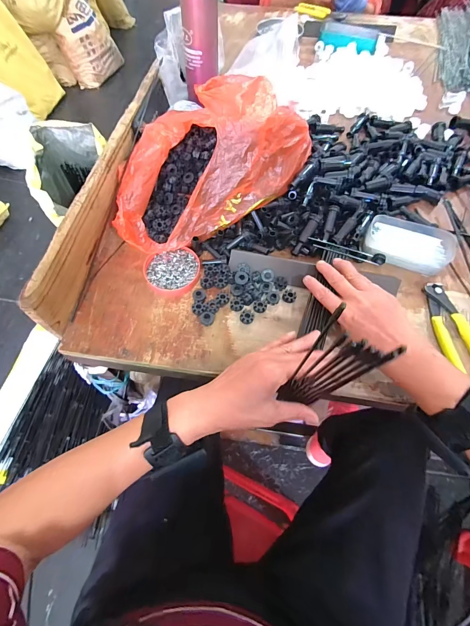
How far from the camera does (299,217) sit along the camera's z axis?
464 mm

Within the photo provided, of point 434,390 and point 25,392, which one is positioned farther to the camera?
point 25,392

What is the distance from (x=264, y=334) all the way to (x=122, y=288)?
216mm

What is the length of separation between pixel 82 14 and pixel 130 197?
2461 millimetres

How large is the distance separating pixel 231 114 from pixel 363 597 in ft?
1.998

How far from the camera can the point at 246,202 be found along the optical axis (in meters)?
0.435

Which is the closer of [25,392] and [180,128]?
[180,128]

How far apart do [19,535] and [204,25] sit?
77.6cm

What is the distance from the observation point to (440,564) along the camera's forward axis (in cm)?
89.3

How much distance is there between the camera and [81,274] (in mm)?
405

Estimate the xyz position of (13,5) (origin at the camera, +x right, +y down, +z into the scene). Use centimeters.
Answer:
(-132.7, -184.1, 164.6)

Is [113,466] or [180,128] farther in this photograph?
[180,128]

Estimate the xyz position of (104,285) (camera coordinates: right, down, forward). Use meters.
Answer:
(-0.194, -0.041, 0.423)

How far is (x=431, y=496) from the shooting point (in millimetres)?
967

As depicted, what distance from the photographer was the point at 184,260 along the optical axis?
439 mm

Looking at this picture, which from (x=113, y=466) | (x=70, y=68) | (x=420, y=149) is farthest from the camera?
(x=70, y=68)

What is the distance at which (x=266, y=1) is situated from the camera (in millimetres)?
1096

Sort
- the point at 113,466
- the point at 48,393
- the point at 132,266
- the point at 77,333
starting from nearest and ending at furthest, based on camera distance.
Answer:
the point at 113,466 → the point at 77,333 → the point at 132,266 → the point at 48,393

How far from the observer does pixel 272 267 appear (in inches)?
17.15

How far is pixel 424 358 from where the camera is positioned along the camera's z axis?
0.313m

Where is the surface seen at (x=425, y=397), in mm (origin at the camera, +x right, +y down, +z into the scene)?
(191, 85, 304)

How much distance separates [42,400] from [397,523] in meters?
1.162

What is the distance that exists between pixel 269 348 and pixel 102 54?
2.739 m
